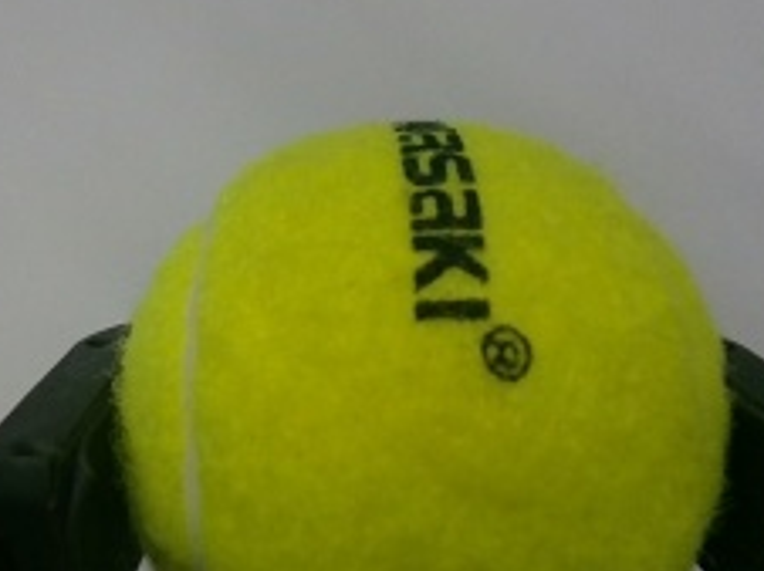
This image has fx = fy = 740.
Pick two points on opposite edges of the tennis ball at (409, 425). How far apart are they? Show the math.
True size ≈ 5.9 cm
Edges: (123, 425), (725, 425)
Size in pixels = 725 − 123 = 602 px
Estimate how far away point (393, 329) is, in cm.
6.3
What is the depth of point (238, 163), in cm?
18.6
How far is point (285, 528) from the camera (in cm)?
6.2
